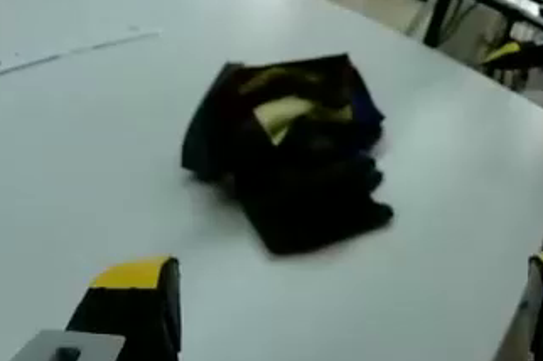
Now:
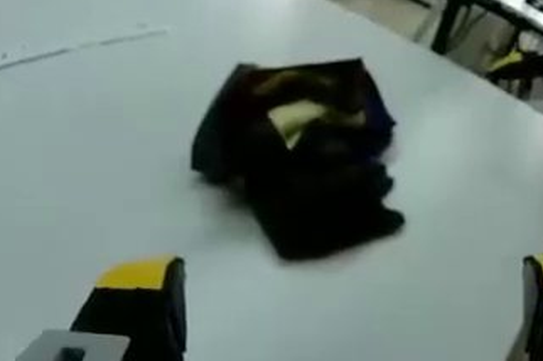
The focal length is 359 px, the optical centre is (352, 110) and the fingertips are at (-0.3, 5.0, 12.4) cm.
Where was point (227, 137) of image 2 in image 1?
[214, 135]
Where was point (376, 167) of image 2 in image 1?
[366, 161]
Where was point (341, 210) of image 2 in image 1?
[330, 204]
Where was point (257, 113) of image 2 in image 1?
[244, 111]
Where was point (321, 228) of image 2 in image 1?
[310, 223]
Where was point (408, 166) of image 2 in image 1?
[398, 159]
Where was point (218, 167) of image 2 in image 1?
[205, 165]
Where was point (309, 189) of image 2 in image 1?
[296, 185]
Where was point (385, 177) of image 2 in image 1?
[374, 171]
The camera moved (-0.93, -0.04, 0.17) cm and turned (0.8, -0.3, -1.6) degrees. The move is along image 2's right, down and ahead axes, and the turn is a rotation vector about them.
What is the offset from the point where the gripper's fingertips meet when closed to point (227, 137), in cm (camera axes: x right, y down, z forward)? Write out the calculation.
Match in image 1: (214, 135)
Lens distortion: too large to triangulate
Depth: about 24.6 cm
Right of the camera: about -9.0 cm
Down from the camera: about 2.0 cm
Offset = (right, down, depth) - fingertips = (-9.0, 2.0, 24.6) - (-0.3, 5.0, 12.4) = (-8.7, -3.0, 12.2) cm
If I closed now, would that point be between the fingertips? no
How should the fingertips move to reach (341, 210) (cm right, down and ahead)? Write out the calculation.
Match in image 1: (330, 204)
Lens distortion: small
Corrected for the turn = (330, 204) rotated by (-0.8, 0.3, 1.6) degrees = (329, 209)
Shift in x = 329 - 341 = -12 px
Pixels from centre = 329 - 352 = -23 px
Depth = (focal length * move right - pixels from centre * move ahead) / shift = (359 * (-0.93) - (-23) * 0.17) / (-12) = (-333.87 - (-3.91)) / (-12) = -329.96 / (-12) = 27.5 cm
Right of the camera: about -0.9 cm
Down from the camera: about 7.8 cm
Offset = (right, down, depth) - fingertips = (-0.9, 7.8, 27.5) - (-0.3, 5.0, 12.4) = (-0.6, 2.8, 15.1) cm
If I closed now, would that point be between the fingertips? no
